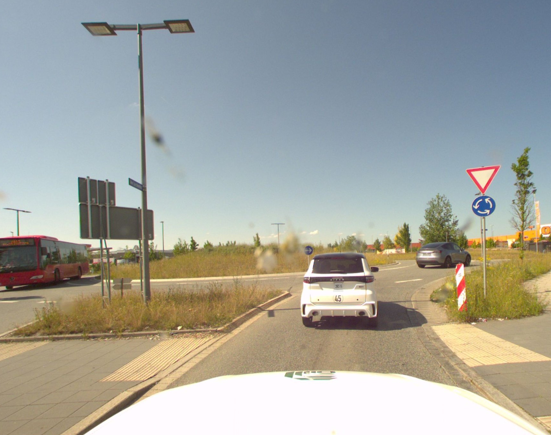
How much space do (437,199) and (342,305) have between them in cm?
5550

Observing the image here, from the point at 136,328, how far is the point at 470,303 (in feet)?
22.6

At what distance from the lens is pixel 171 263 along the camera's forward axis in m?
23.9

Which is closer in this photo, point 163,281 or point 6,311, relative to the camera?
point 6,311

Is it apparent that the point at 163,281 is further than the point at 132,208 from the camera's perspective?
Yes

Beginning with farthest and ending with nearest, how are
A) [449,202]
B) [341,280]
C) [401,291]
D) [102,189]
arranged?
1. [449,202]
2. [401,291]
3. [102,189]
4. [341,280]

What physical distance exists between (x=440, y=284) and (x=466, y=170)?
4.51 meters

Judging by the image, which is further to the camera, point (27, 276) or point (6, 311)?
point (27, 276)

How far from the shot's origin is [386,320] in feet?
18.8

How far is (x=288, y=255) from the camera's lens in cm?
2328

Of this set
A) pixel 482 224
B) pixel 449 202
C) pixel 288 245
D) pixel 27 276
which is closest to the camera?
pixel 27 276

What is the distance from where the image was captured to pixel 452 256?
711 inches

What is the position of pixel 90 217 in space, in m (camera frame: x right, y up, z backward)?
(-4.70, -0.04, -8.58)

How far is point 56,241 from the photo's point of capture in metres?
22.1

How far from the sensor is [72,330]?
6.23 m

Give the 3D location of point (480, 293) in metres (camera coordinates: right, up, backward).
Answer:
(5.20, -1.88, -7.25)

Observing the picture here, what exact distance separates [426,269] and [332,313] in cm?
1378

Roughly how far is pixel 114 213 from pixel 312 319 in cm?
634

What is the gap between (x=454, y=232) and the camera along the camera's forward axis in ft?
164

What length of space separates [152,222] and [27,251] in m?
13.7

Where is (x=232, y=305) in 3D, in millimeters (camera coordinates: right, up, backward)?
(-1000, -2077, -7344)

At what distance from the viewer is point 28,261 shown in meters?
19.6

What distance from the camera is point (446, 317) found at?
6106mm
